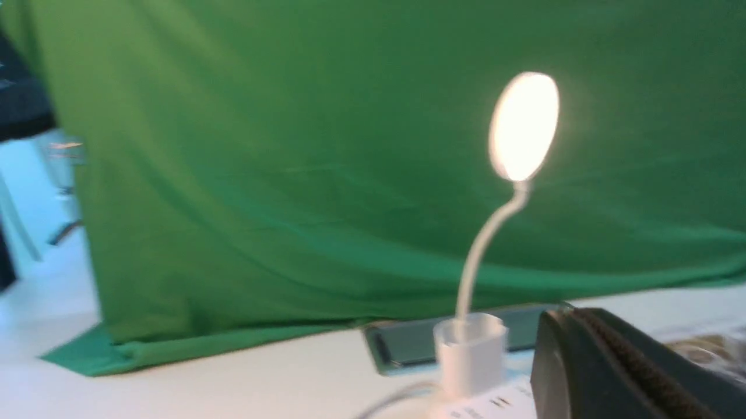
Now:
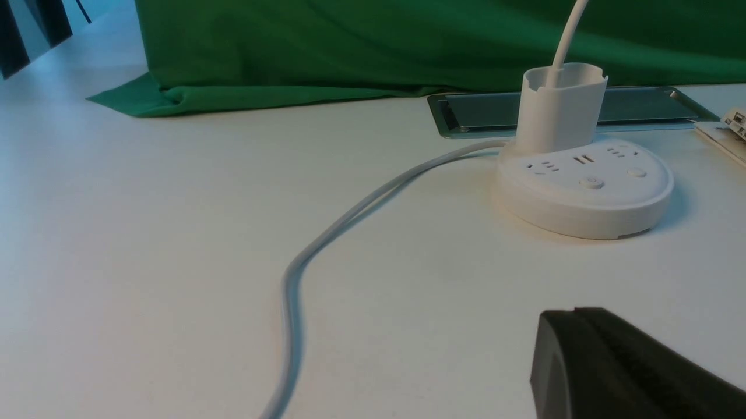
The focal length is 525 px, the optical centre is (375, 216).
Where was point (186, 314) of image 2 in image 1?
out of view
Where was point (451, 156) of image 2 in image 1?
[387, 399]
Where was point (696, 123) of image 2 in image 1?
hidden
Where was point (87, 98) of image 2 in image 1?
[38, 356]
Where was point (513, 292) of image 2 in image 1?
out of view
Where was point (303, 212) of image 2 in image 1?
out of view
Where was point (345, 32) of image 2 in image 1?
[285, 282]
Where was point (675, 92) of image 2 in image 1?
[568, 307]
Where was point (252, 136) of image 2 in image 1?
[202, 390]
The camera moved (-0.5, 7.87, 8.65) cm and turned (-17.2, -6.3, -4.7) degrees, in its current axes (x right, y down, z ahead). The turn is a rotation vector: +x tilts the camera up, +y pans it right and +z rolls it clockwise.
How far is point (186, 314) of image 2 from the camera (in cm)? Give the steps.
Match in image 1: out of view, so can't triangulate
Depth by eye: about 32.6 cm
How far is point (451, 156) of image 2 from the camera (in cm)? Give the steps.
Match in image 1: (387, 399)
Lens distortion: small
Corrected for the turn = (387, 399) rotated by (17.2, 6.3, 4.7) degrees = (435, 238)
Parallax in y = 238 - 156 = 82 px
Pixels from centre = 238 - 216 = 22 px
Depth = (focal length * move down - pixels from centre * move ahead) / parallax = (525 * 7.87 - 22 * 8.65) / 82 = (4131.75 - 190.3) / 82 = 3941.45 / 82 = 48.1 cm
